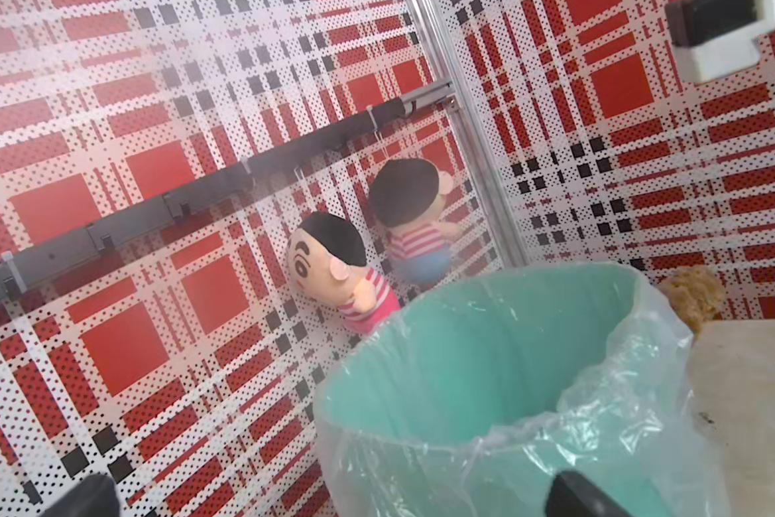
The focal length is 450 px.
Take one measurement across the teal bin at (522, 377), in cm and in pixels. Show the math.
Physical size ≈ 19.5 cm
Opposite edges: (334, 501), (690, 423)
Apparent size = √((690 - 334)² + (501 - 423)²) = 364 px
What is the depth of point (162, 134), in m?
0.530
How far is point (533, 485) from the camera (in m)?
0.202
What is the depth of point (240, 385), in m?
0.565
